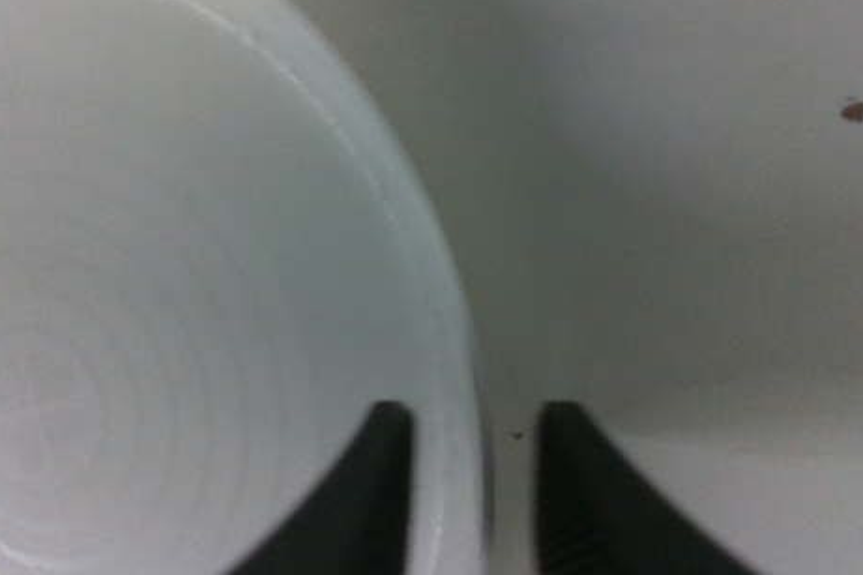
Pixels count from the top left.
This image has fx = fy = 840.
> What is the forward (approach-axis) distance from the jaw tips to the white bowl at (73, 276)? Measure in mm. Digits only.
28
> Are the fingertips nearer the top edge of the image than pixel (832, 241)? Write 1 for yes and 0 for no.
0
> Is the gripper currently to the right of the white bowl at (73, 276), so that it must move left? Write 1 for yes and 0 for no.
1
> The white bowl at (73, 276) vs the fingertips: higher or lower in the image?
higher
